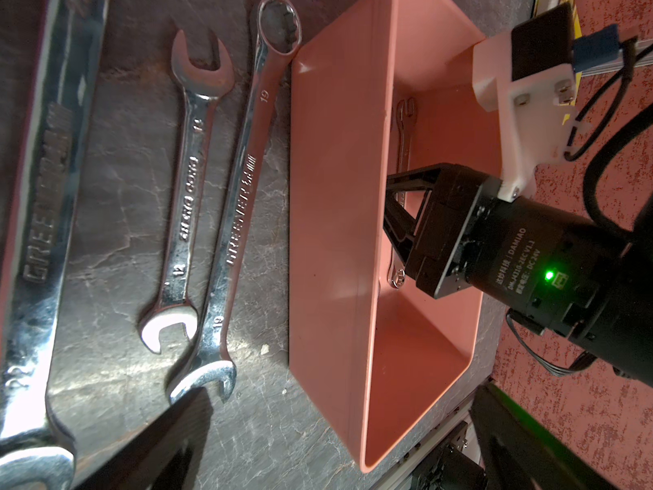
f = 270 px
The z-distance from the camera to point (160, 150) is 138mm.
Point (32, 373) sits 120mm from the camera.
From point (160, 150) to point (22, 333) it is 89mm.
